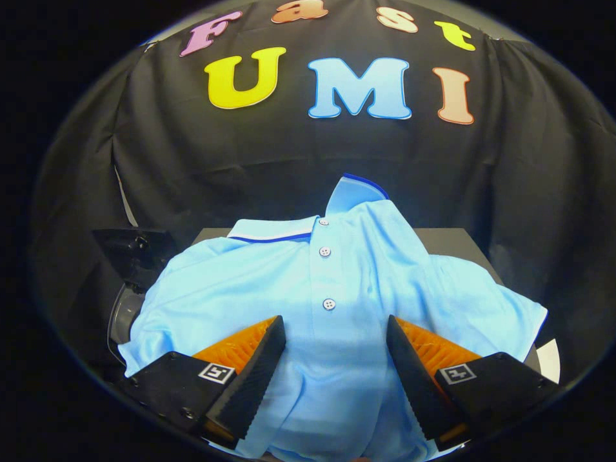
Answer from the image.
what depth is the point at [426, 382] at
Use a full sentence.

The point at [426, 382] has a depth from the camera of 0.056 m.

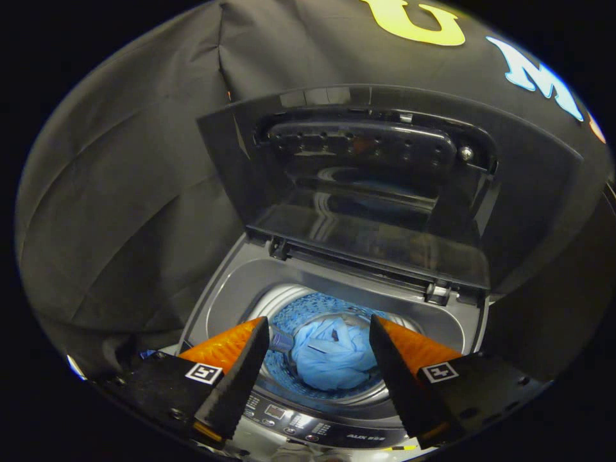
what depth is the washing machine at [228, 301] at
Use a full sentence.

The washing machine at [228, 301] has a depth from the camera of 0.288 m.

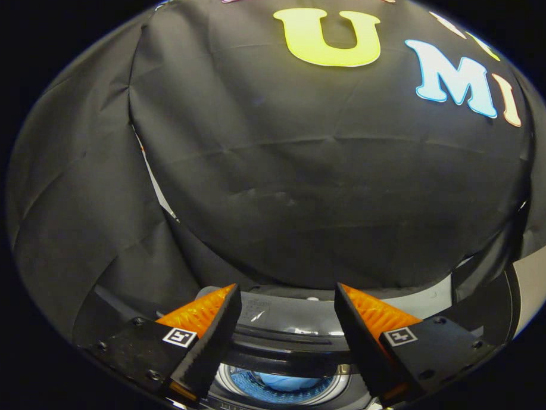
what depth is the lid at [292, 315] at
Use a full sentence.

The lid at [292, 315] has a depth from the camera of 0.297 m.

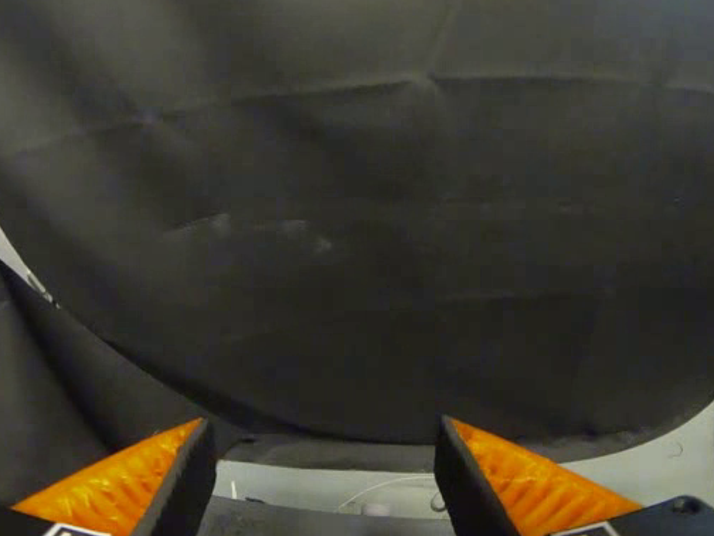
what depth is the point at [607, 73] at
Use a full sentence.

The point at [607, 73] has a depth from the camera of 0.448 m.

